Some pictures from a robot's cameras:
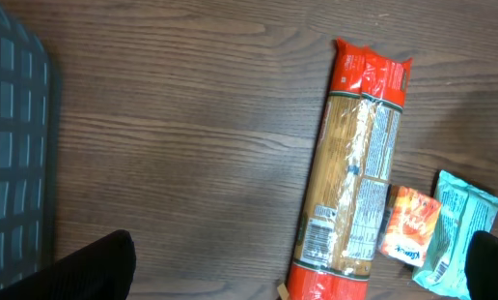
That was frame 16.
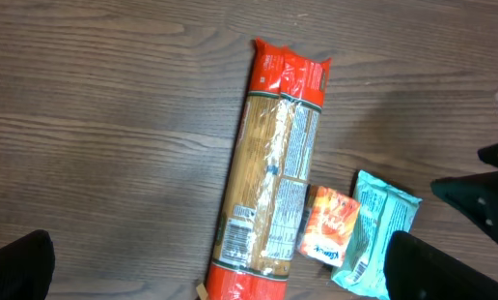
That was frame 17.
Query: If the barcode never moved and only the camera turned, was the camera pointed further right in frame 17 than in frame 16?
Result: Yes.
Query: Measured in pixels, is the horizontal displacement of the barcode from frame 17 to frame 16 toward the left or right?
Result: Right.
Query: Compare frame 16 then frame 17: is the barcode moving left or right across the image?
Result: Left.
